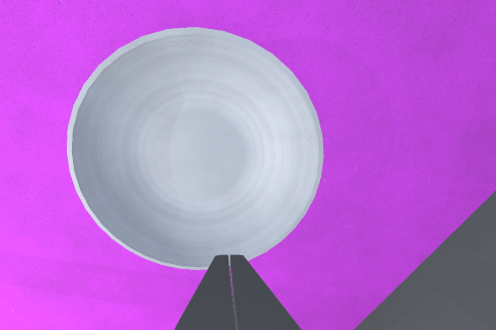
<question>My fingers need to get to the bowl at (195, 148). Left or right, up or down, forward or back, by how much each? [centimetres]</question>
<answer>2.1 left, 2.3 up, 9.7 forward</answer>
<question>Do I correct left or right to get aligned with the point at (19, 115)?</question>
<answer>left</answer>
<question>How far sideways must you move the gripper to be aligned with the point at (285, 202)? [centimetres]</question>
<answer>4.9 right</answer>
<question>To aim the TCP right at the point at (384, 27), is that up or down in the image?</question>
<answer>up</answer>
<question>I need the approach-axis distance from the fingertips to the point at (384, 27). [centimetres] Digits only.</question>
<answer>10.1</answer>
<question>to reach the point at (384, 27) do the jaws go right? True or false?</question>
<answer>true</answer>
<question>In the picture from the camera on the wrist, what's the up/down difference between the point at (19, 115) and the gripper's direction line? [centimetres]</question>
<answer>4.8 up</answer>
